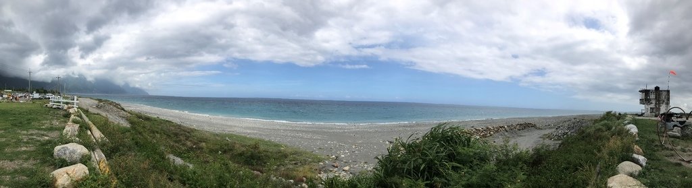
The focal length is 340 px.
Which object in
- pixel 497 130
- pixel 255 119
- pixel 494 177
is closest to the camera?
pixel 494 177

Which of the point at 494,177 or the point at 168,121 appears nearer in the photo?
the point at 494,177

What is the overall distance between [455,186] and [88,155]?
11.5 meters

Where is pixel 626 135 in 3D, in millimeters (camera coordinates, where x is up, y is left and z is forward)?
(-2210, -15051, 18141)

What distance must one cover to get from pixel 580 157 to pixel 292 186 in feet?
38.0

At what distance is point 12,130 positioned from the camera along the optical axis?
14.4 metres

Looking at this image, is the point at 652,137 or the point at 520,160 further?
the point at 652,137

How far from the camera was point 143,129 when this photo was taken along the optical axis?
22.1m

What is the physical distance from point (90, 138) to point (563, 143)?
26.1m

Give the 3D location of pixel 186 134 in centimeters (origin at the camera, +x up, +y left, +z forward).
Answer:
(-299, 1180, 2498)

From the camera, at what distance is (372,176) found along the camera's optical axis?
12.7m

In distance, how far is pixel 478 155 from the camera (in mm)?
12148

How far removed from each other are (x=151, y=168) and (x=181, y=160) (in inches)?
146

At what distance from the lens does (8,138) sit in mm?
12969

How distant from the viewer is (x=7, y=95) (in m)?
51.9

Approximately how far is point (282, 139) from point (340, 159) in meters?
9.87

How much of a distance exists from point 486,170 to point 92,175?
11793 millimetres

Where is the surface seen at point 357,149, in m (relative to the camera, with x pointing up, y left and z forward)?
(-4.54, -0.90, 27.41)

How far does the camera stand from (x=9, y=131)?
14211mm

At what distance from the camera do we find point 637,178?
1079 cm

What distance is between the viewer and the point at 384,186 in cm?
1188

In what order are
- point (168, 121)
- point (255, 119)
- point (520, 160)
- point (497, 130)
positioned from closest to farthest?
point (520, 160), point (168, 121), point (497, 130), point (255, 119)

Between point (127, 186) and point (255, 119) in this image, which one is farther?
point (255, 119)
